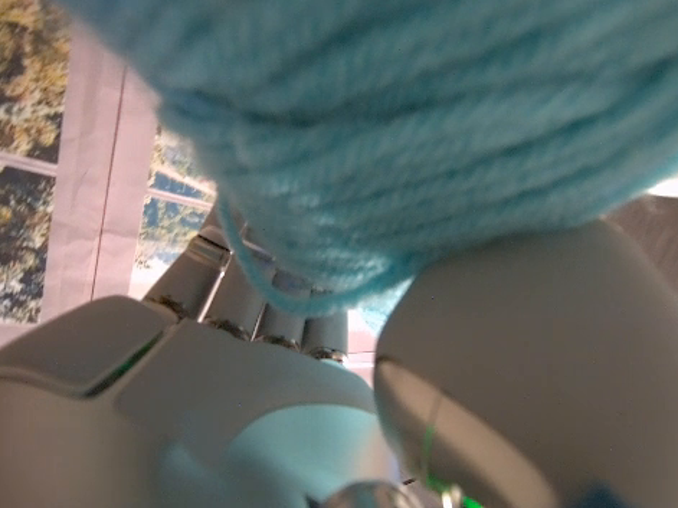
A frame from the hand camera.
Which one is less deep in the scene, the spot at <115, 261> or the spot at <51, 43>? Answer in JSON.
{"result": "spot at <51, 43>"}

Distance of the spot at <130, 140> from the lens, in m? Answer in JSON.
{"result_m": 0.416}

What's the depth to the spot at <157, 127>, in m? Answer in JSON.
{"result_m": 0.430}

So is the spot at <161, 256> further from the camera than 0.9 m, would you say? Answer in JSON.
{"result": false}

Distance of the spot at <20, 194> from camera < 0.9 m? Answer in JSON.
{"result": true}

